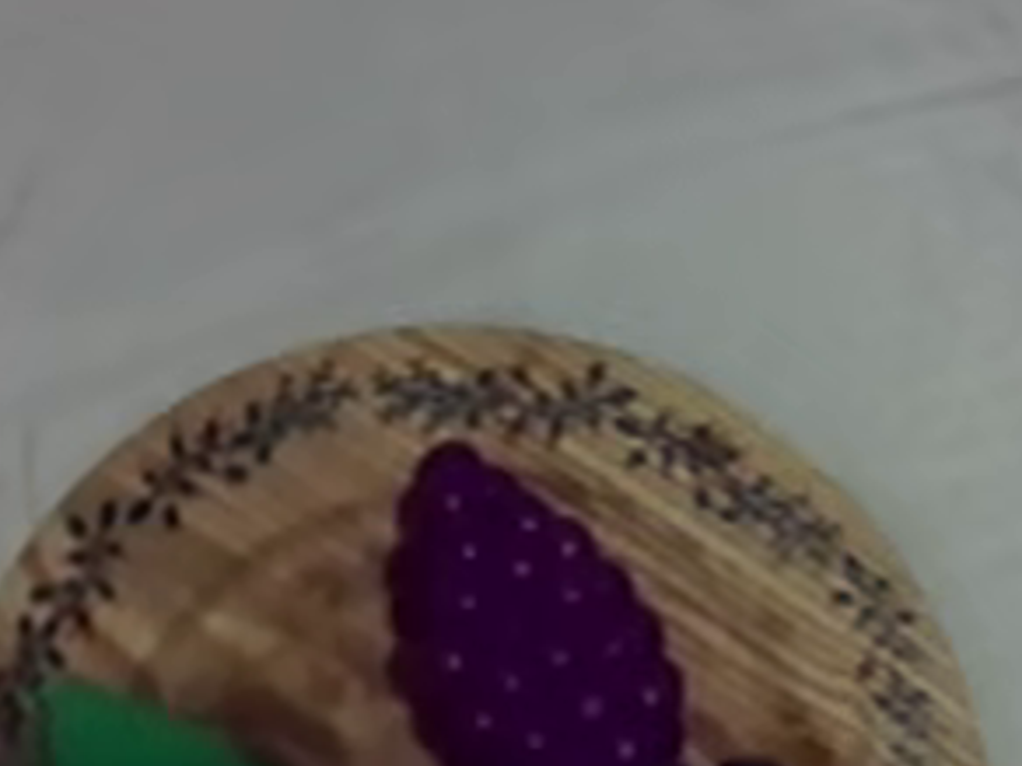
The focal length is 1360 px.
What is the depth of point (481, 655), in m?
0.36
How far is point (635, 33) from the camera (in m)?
0.48
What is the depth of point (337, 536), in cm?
40.8
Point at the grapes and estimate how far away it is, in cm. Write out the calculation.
Position in the image: (523, 638)
Edges: (411, 716), (621, 570)
Span in pixels = √((621 − 411)² + (716 − 570)²) = 256 px
Actual span ≈ 7.4 cm
Depth = focal length × actual span / span in pixels = 1360 × 7.4 / 256 = 39.3 cm
